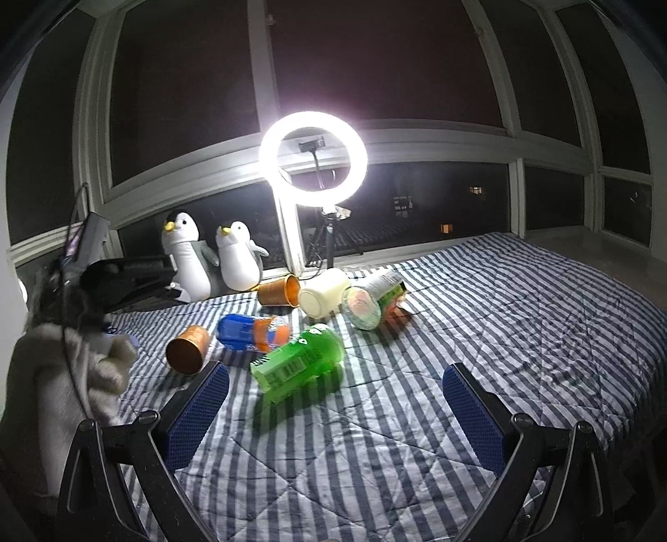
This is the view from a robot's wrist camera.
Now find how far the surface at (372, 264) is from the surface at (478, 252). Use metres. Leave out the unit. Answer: 0.333
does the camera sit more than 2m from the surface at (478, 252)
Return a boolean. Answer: False
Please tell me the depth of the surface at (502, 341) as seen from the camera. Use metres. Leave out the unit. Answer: 0.339
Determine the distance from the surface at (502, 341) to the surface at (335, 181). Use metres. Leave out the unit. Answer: 0.578
